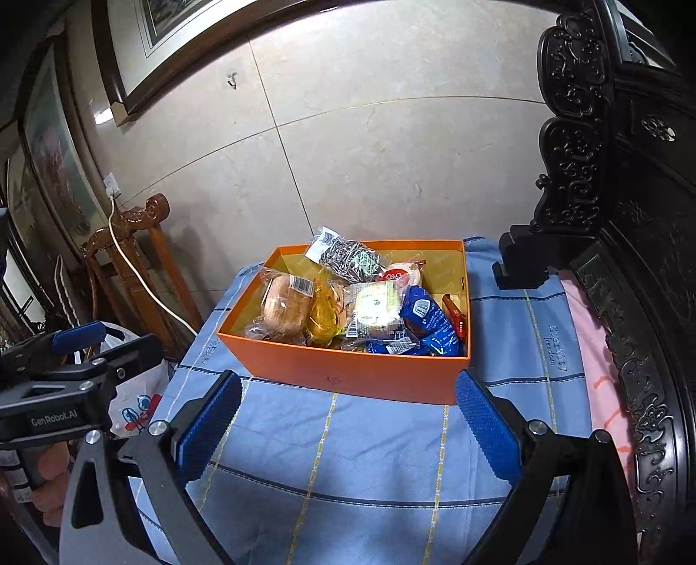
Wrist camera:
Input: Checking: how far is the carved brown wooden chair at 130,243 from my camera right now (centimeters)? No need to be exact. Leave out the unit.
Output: 54
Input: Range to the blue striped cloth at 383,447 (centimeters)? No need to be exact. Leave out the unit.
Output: 28
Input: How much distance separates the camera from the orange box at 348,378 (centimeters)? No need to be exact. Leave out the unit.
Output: 32
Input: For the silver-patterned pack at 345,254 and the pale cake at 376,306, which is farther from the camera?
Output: silver-patterned pack
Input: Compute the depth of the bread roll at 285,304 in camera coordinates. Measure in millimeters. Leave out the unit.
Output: 317
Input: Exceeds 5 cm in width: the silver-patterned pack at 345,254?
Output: yes
